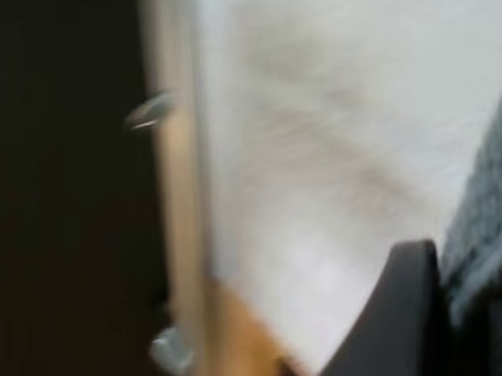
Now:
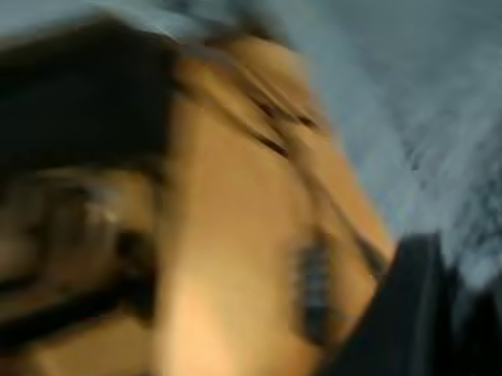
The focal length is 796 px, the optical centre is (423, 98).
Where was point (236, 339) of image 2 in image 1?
out of view
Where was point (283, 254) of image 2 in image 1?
out of view
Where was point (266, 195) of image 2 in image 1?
out of view
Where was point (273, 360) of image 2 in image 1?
out of view
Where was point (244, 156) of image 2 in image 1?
out of view
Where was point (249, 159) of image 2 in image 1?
out of view
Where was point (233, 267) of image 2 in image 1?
out of view
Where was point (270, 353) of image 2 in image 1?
out of view
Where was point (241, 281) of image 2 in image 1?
out of view
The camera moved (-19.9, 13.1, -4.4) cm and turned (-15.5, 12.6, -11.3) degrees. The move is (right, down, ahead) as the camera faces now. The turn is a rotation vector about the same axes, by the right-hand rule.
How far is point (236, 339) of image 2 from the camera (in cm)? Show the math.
Match in image 1: out of view, so can't triangulate
Depth by eye ≈ 66.0 cm
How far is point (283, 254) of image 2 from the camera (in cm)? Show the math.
Match in image 1: out of view, so can't triangulate
Depth by eye ≈ 65.3 cm
